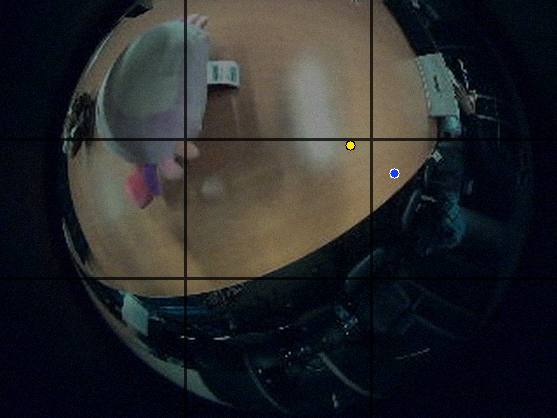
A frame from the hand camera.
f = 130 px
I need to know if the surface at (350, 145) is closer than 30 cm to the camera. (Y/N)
Y
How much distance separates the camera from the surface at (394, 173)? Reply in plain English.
29.2 cm from the camera.
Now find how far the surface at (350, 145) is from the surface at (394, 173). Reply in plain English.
Approximately 19.6 cm.
